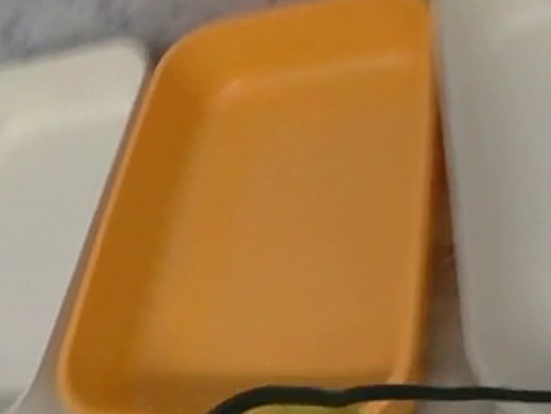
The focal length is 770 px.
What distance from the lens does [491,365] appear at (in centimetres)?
40.7

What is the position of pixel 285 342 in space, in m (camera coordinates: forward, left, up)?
(0.537, -0.007, -0.093)

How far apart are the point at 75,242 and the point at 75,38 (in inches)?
7.78

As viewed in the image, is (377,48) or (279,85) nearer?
(377,48)

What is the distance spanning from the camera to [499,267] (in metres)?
0.49

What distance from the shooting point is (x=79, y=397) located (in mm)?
509

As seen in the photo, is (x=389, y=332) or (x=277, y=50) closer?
(x=389, y=332)

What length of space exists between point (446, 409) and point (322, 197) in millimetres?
189

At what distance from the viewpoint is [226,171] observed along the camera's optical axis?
0.65m

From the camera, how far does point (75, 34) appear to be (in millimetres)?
720

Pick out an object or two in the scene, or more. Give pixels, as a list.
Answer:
- dark cable [469,393]

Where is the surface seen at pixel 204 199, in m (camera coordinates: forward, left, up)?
(0.642, 0.059, 0.007)

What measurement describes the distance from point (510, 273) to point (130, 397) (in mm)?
278

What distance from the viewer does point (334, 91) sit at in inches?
25.44

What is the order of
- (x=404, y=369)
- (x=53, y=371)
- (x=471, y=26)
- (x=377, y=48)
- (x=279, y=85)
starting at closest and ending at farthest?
(x=404, y=369)
(x=53, y=371)
(x=471, y=26)
(x=377, y=48)
(x=279, y=85)

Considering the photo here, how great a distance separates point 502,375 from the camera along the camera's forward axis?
16.49 inches

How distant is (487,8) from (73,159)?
1.353 feet

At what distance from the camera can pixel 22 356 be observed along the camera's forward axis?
2.093 ft
